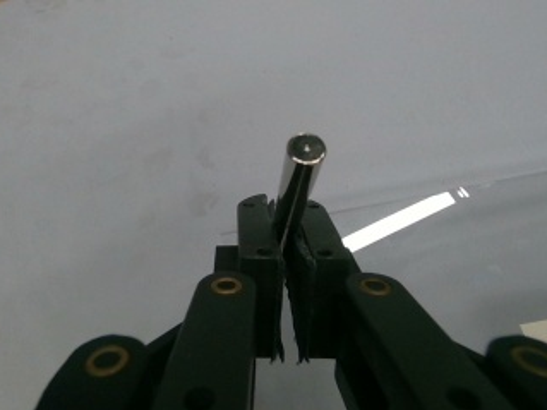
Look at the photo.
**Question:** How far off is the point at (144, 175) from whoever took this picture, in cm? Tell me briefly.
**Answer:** Measured from the camera, the point at (144, 175) is 15.8 cm away.

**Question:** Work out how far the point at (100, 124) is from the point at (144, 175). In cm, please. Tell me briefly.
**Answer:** The 3D distance between the point at (100, 124) and the point at (144, 175) comes to 3.9 cm.

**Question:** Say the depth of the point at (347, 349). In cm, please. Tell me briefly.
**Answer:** Looking through the camera, the point at (347, 349) is about 7.6 cm away.

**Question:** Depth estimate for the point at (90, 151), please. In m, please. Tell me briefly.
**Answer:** Along the camera's viewing axis, the point at (90, 151) is 0.163 m out.

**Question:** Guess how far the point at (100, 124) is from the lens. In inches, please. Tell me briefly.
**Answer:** The camera is separated from the point at (100, 124) by 6.7 in.

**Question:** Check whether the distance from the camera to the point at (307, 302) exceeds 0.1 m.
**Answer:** No

